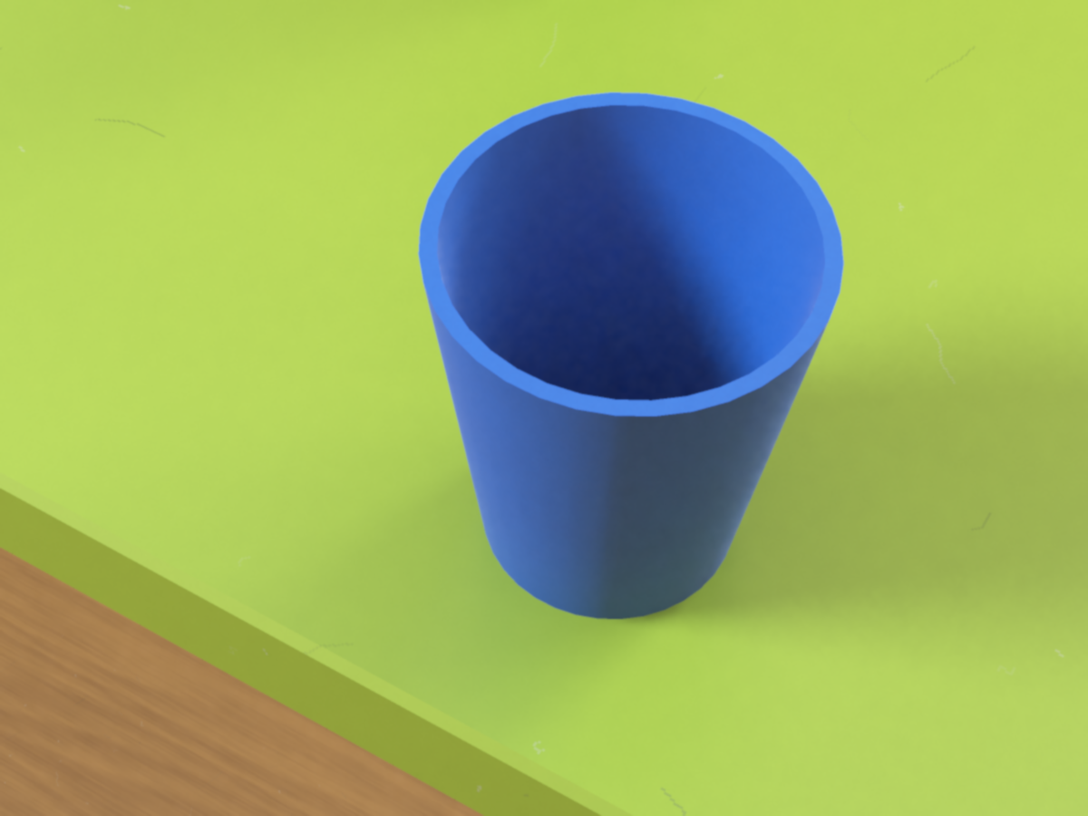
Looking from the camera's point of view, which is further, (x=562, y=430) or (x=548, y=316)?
(x=548, y=316)

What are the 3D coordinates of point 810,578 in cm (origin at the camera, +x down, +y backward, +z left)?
(3.2, -40.2, -5.0)

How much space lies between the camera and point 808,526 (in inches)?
16.08

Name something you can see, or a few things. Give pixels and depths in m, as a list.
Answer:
- cup (624, 306): 0.399 m

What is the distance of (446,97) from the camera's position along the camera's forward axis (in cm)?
47.4

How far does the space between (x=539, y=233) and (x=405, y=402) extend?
0.193 feet

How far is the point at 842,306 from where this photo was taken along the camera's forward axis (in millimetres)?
441

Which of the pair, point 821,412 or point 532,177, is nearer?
point 532,177

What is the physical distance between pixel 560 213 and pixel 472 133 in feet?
0.304

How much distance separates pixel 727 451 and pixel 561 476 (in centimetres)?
2.7

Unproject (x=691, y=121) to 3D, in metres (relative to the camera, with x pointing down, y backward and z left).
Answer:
(-0.049, -0.365, -0.025)

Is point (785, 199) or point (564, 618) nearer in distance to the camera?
point (785, 199)

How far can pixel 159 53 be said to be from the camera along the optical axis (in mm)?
480

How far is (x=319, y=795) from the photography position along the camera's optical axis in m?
1.405

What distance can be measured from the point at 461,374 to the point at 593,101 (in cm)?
5.6

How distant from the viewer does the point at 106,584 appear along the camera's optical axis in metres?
0.419

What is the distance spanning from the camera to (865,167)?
1.523 ft

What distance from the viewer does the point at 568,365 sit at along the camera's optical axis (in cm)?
40.8
